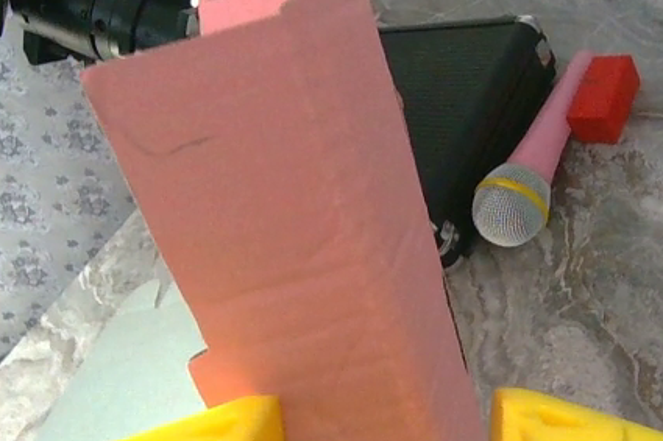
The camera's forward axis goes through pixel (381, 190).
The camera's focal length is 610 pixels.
Report the vector from the camera to the pink microphone as three numbers in cm, with axes x right, y down, z forward. Answer: 8.5, 0.4, 39.6
